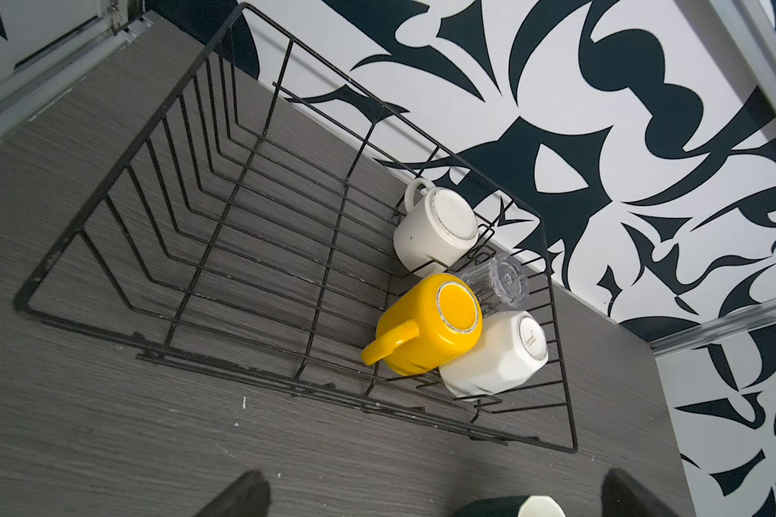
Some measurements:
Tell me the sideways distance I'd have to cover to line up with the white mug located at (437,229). That's 0.011 m right.
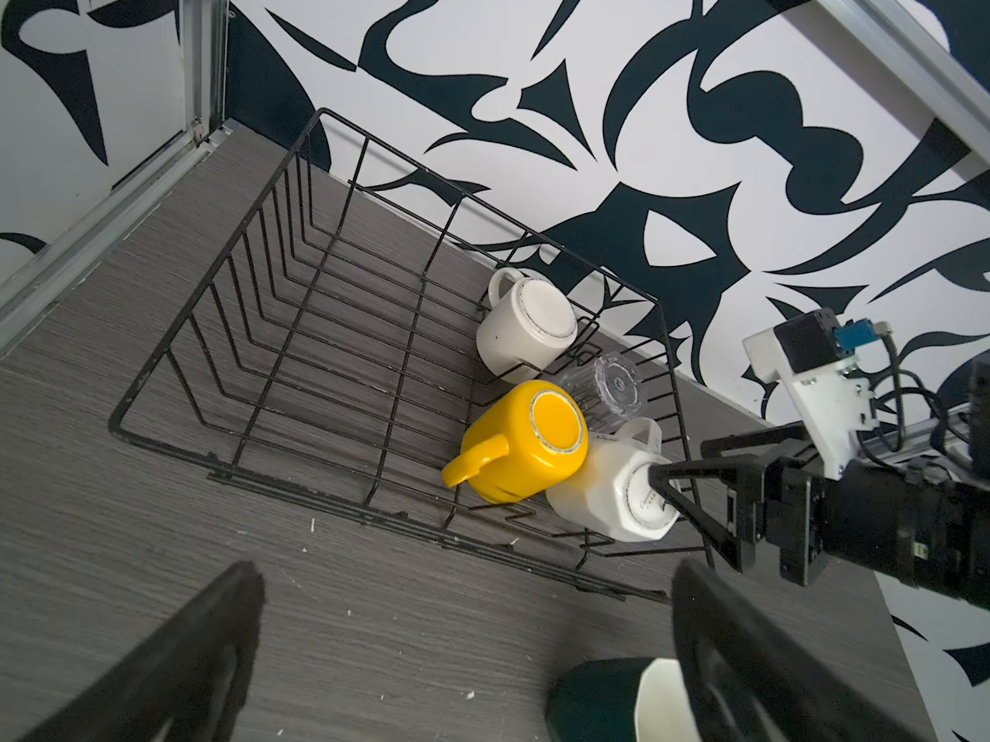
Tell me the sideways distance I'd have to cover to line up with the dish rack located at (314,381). That's 0.133 m left.
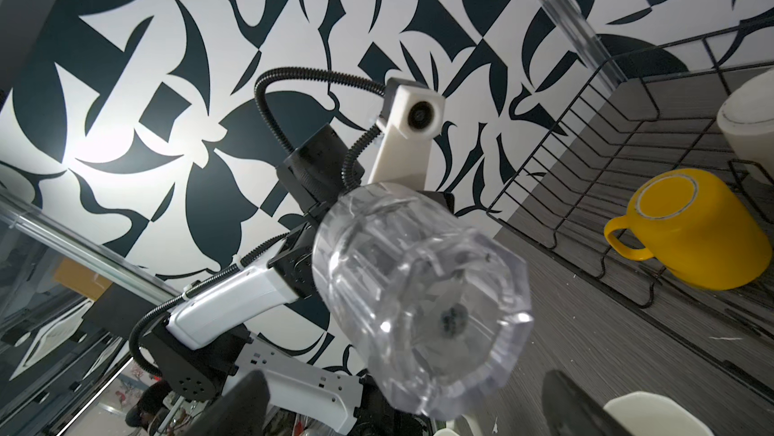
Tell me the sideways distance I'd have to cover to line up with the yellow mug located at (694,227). That's 0.249 m right.
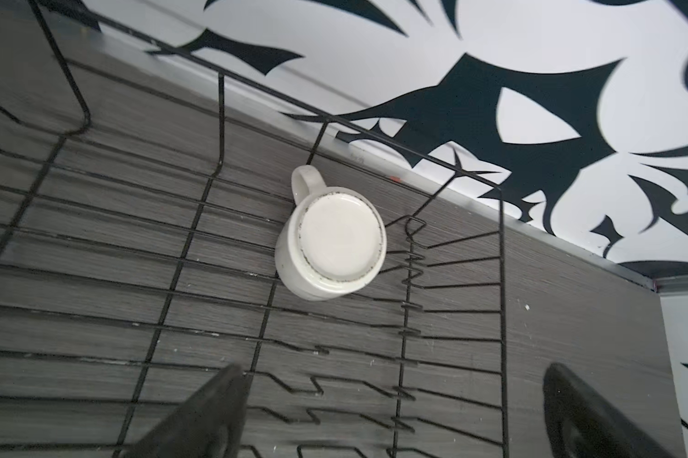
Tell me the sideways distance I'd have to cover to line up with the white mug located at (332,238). That's 0.043 m left.
